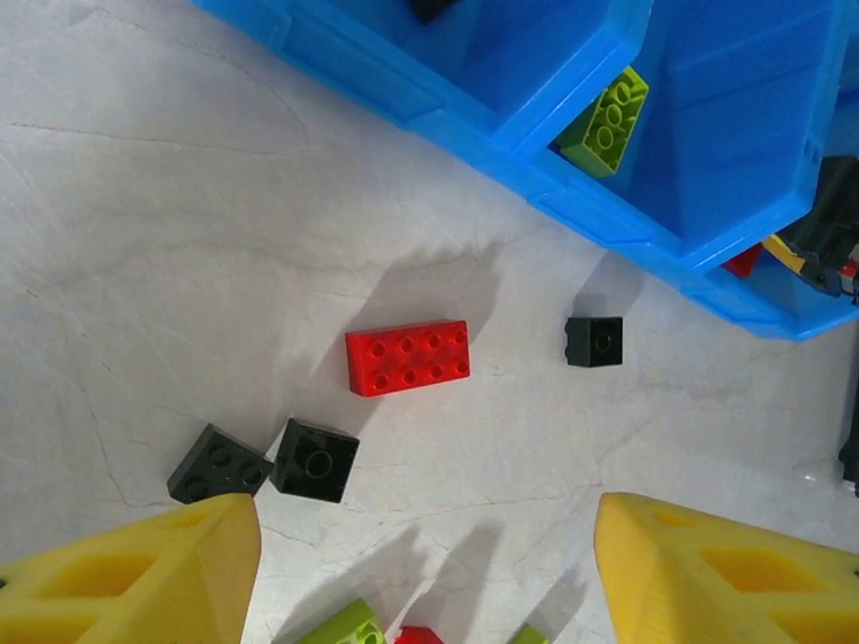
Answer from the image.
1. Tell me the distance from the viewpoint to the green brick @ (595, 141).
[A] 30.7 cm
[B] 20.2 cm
A
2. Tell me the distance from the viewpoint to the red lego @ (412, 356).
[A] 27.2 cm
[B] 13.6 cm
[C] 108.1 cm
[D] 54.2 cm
A
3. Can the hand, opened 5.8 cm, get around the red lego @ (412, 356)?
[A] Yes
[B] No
A
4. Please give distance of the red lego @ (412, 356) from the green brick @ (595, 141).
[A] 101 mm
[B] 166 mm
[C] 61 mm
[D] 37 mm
B
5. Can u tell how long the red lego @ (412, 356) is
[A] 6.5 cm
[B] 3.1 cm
A
